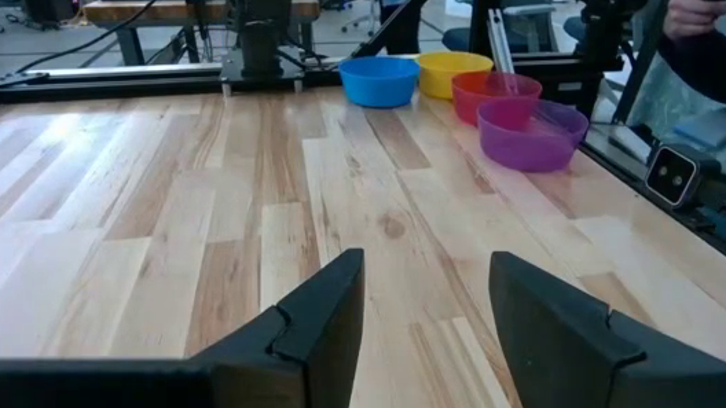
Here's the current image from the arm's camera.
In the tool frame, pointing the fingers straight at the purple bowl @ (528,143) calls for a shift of 12.9cm right and 4.3cm down.
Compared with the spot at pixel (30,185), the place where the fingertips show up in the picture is lower.
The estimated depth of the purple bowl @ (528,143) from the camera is 45.2cm.
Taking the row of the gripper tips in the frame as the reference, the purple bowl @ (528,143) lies above it.
